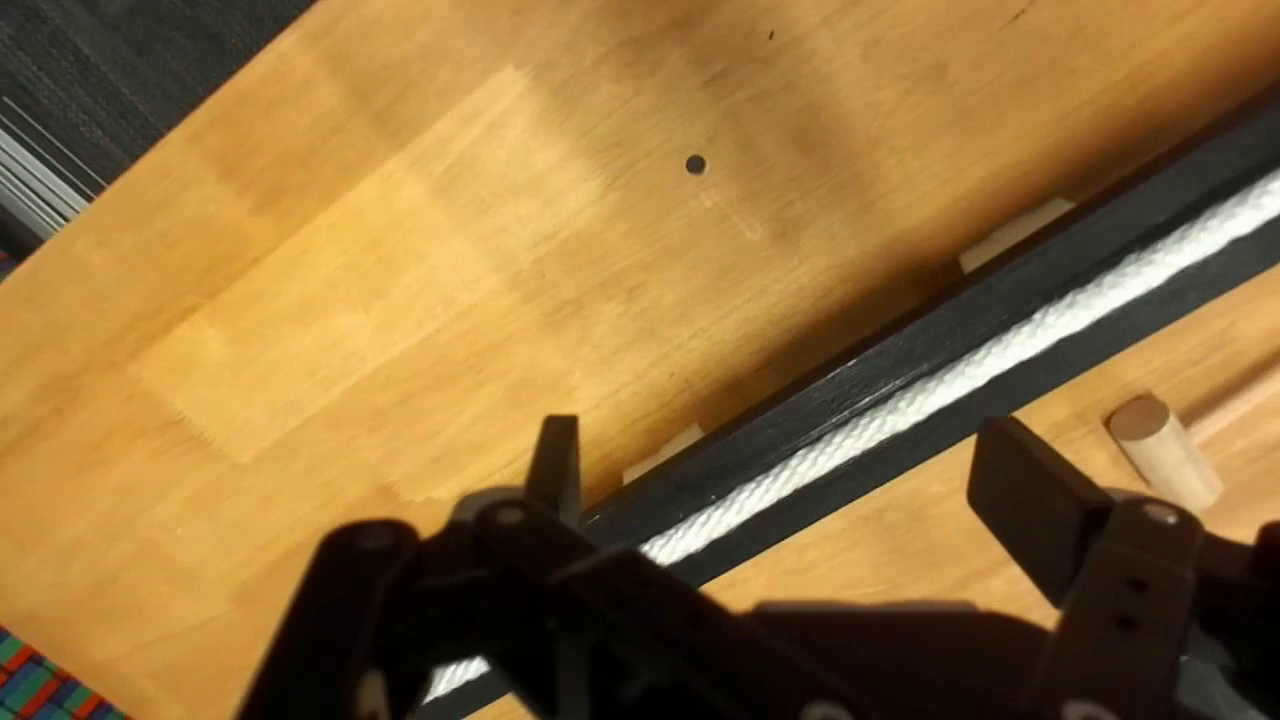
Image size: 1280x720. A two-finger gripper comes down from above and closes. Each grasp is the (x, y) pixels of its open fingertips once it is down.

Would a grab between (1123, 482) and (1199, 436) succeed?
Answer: Yes

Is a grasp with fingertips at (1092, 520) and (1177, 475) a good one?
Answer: No

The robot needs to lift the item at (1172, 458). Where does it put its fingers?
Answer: [[1111, 474], [1198, 423]]

